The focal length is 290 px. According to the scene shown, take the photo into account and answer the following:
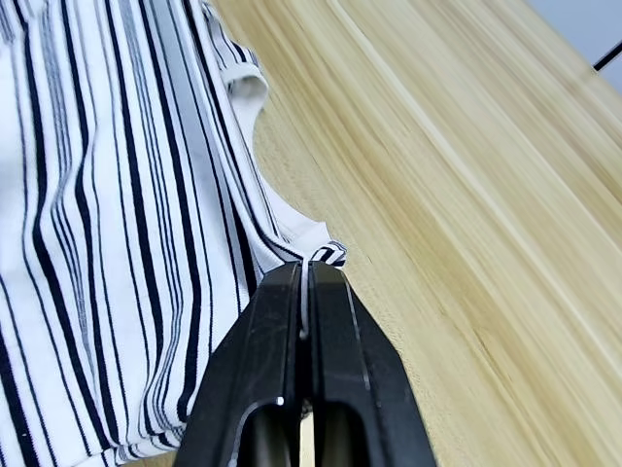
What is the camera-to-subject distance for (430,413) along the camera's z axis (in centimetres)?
16.0

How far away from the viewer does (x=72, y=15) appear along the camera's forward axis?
192 millimetres

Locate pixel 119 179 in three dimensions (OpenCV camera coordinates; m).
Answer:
(-0.102, -0.038, 0.157)

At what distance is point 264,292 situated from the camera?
2.93 inches

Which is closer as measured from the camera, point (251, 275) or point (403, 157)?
point (251, 275)

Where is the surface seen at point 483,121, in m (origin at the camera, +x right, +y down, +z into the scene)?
(0.188, -0.141, 0.321)

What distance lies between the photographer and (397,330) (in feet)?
0.576

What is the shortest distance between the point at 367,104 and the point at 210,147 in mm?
159

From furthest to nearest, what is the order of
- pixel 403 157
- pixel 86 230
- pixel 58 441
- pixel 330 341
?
pixel 403 157
pixel 86 230
pixel 58 441
pixel 330 341

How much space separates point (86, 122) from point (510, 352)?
29.4 cm

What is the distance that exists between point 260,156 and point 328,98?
98mm

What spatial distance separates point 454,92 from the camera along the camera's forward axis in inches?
12.93

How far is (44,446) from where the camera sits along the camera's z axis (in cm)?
10.7

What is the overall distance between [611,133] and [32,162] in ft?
2.192

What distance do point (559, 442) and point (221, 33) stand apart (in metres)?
0.372

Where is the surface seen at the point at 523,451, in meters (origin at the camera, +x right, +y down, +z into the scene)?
(0.122, 0.114, 0.166)

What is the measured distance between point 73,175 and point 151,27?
0.134 metres

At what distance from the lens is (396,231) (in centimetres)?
21.1

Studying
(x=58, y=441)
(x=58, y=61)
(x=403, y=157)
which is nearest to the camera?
(x=58, y=441)

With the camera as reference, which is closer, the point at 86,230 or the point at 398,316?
the point at 86,230

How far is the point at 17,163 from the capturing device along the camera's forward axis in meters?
0.144

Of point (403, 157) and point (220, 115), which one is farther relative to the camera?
point (403, 157)

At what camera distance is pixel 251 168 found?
180mm
